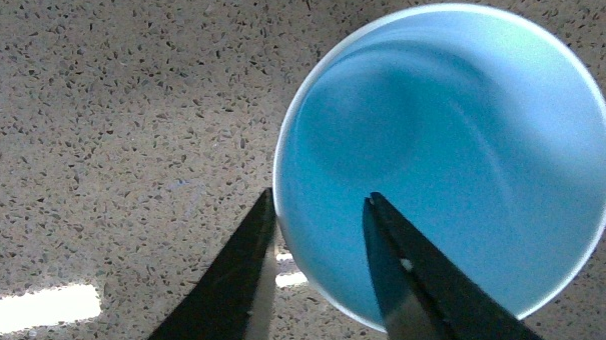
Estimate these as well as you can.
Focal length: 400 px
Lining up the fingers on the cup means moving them 59 millimeters to the right and 6 millimeters up.
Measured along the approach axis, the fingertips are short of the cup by 19 millimeters.
